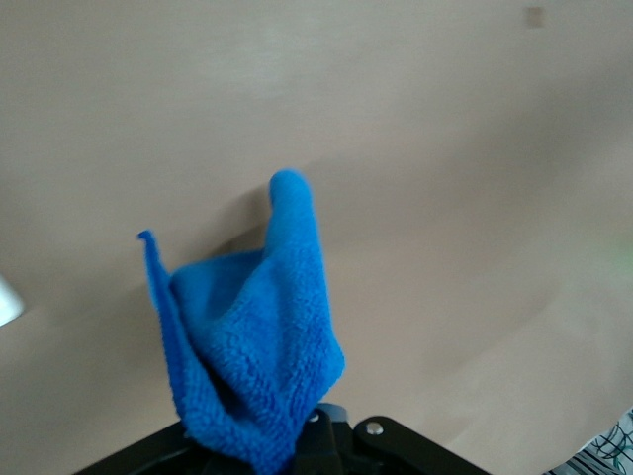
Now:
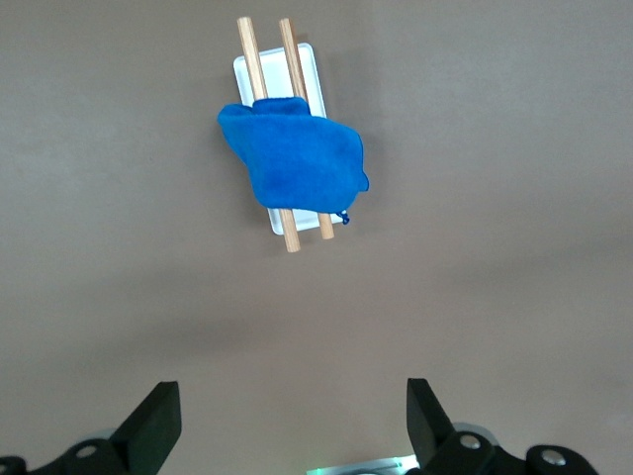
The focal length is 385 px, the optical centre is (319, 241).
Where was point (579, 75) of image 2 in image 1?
[294, 20]
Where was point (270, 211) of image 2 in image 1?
out of view
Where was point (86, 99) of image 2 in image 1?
out of view
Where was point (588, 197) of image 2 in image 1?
[361, 174]
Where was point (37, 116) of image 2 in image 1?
out of view
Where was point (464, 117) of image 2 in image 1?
[151, 113]
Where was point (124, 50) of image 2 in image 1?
out of view
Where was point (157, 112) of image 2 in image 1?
out of view
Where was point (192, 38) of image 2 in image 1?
out of view
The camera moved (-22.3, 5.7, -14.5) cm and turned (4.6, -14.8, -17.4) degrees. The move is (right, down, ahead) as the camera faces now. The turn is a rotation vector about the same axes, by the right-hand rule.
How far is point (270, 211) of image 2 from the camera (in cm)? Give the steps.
In image 1: out of view, so can't triangulate
Depth ~ 53.3 cm
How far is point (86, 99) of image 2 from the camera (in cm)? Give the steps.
In image 1: out of view, so can't triangulate
Depth ~ 50.4 cm
